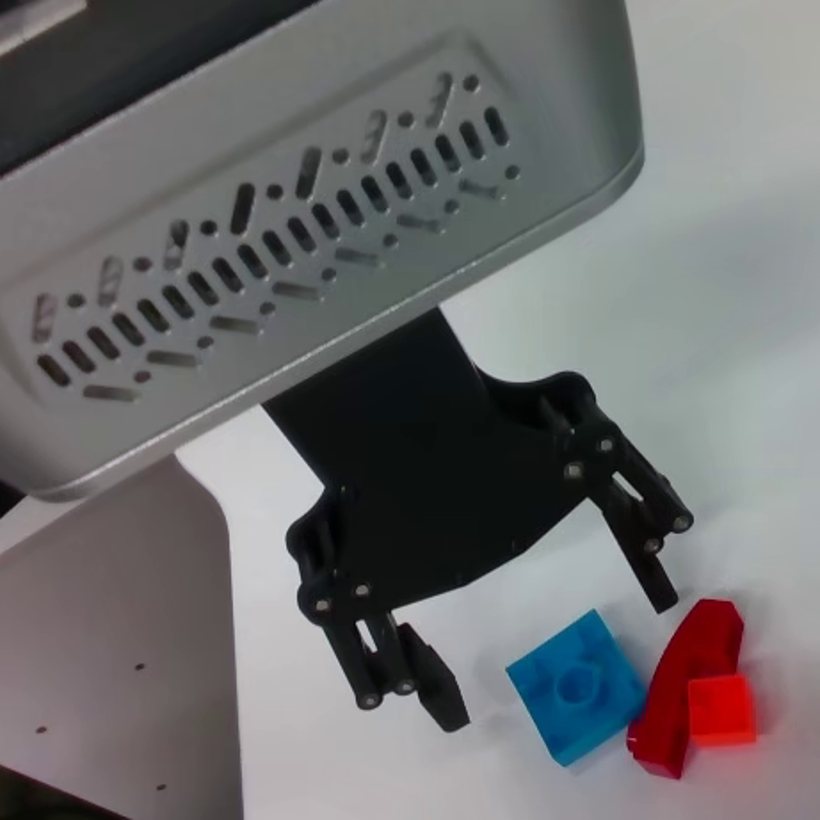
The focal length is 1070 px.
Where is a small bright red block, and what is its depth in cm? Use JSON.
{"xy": [724, 710], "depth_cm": 28.6}
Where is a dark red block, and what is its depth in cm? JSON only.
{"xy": [678, 689], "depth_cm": 29.1}
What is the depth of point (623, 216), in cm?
41.3
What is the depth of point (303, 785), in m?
0.331
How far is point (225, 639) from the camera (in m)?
0.894
